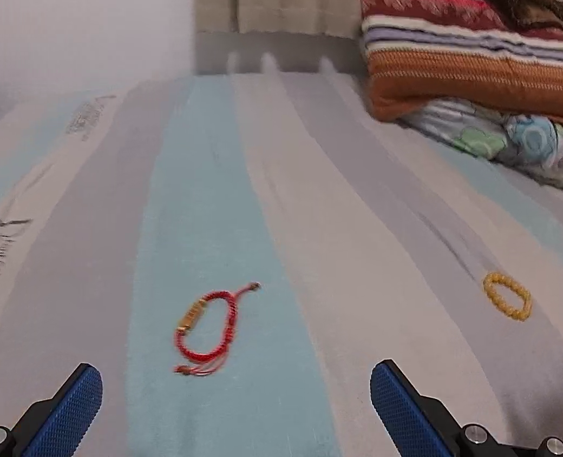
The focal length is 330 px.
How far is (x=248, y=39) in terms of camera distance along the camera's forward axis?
97.2 cm

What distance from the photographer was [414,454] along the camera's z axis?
0.231 ft

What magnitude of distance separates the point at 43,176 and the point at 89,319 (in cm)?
41.5

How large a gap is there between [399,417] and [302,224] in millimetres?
308

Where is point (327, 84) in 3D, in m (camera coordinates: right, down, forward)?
(0.148, -0.441, 0.944)

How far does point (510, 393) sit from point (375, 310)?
0.150 meters

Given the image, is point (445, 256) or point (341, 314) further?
point (445, 256)

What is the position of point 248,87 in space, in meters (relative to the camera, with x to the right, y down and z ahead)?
(-0.082, -0.398, 0.876)

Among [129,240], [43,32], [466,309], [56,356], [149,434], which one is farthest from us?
[43,32]

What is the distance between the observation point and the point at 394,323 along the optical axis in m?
0.268

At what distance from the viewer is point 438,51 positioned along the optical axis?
647 mm

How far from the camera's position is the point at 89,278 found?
0.287m

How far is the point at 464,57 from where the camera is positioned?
2.046ft

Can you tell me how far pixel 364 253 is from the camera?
349mm

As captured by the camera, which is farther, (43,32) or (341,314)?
(43,32)

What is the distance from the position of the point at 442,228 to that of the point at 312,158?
0.249 meters

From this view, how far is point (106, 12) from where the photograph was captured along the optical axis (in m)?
0.779
